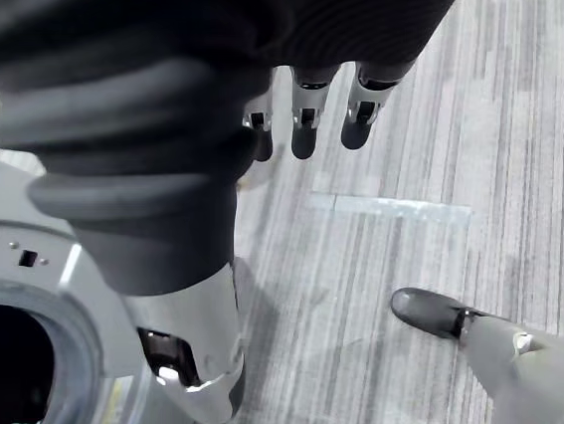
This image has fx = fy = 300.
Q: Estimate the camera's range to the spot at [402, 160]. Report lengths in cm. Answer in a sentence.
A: Looking through the camera, the spot at [402, 160] is about 68.1 centimeters away.
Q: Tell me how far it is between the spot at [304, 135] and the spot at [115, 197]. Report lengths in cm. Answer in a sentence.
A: A straight line from the spot at [304, 135] to the spot at [115, 197] would be 14.3 centimeters long.
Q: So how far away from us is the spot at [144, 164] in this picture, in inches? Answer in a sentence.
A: The spot at [144, 164] appears at a camera distance of 1.8 inches.
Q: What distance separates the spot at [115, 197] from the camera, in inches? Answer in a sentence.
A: The camera is separated from the spot at [115, 197] by 1.8 inches.
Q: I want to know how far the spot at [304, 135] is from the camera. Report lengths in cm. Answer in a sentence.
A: Seen from the camera, the spot at [304, 135] lies at a depth of 17.7 centimeters.
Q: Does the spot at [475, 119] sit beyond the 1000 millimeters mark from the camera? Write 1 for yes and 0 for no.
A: 0
